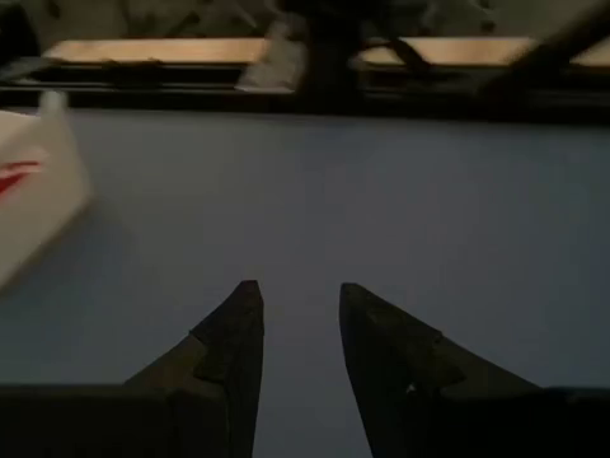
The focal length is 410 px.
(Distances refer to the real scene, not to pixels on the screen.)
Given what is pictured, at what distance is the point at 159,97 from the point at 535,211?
33.6 centimetres

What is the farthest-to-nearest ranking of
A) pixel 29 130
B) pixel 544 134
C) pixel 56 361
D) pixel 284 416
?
1. pixel 544 134
2. pixel 29 130
3. pixel 56 361
4. pixel 284 416

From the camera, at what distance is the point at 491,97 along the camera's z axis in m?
0.35

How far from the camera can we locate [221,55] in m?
0.46

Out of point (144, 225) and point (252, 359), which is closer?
point (252, 359)

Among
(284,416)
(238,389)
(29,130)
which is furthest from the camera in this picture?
(29,130)

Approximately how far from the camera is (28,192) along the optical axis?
24.4 cm

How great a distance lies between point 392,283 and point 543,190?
137 millimetres

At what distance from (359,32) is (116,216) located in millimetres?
242

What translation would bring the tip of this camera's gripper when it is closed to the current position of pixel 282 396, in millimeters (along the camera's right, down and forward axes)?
(-11, 60, 87)

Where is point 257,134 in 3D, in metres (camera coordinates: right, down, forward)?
(-0.043, -0.083, 0.359)

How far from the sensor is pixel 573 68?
37.2 centimetres

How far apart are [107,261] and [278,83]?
22.1 centimetres

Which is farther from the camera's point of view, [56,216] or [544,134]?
[544,134]

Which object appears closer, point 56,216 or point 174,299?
point 174,299

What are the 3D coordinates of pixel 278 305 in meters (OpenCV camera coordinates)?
(-0.015, 0.044, 0.233)

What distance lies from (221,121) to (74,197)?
151mm

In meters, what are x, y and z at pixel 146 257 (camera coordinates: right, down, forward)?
(-0.104, 0.019, 0.262)

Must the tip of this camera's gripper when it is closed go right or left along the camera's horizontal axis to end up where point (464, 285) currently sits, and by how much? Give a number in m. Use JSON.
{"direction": "right", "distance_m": 0.089}

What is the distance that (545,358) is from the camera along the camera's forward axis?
209 millimetres

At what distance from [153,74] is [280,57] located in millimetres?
132

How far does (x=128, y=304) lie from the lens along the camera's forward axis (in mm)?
236

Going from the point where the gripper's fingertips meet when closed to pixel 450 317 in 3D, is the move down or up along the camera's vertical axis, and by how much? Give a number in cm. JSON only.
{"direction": "down", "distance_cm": 2.7}

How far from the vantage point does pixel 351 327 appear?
3.81 inches

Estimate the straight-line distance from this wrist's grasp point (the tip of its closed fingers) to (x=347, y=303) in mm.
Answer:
15

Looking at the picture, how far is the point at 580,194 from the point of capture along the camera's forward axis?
29.2 centimetres

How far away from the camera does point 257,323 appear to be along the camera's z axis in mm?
84
